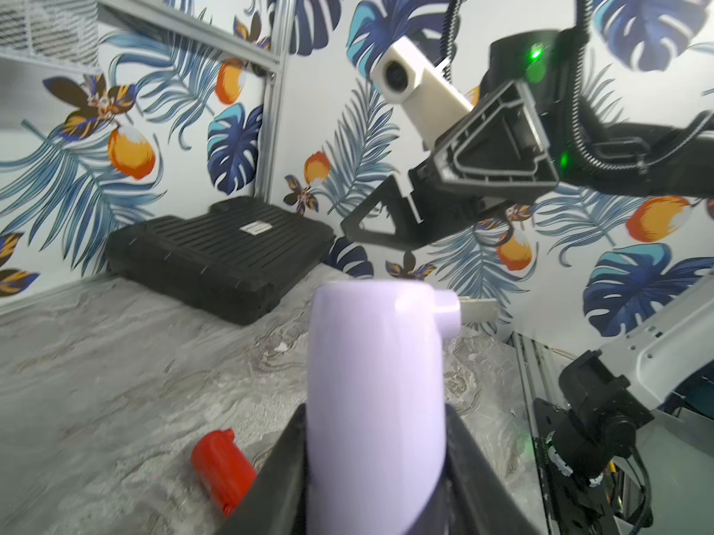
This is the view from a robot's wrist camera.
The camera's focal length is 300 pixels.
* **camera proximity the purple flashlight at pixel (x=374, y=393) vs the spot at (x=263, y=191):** The purple flashlight at pixel (x=374, y=393).
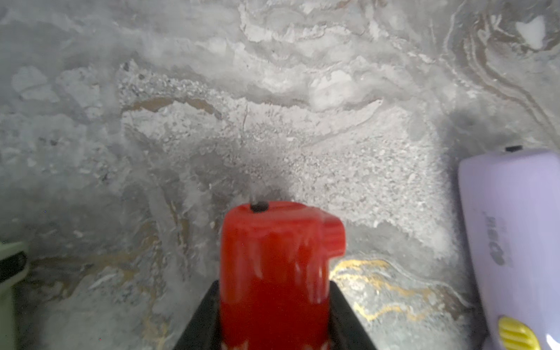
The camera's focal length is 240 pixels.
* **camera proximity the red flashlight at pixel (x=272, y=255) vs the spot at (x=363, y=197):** The red flashlight at pixel (x=272, y=255).
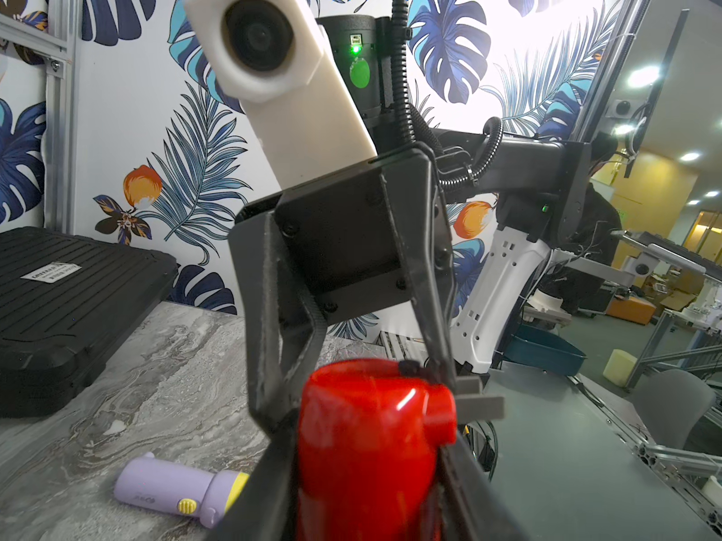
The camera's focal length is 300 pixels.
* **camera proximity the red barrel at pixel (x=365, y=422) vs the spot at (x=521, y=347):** The red barrel at pixel (x=365, y=422).
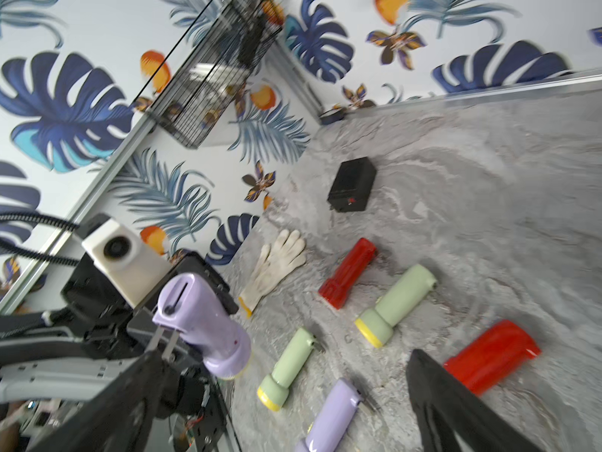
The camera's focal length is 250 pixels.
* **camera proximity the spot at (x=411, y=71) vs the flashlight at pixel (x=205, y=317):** The flashlight at pixel (x=205, y=317).
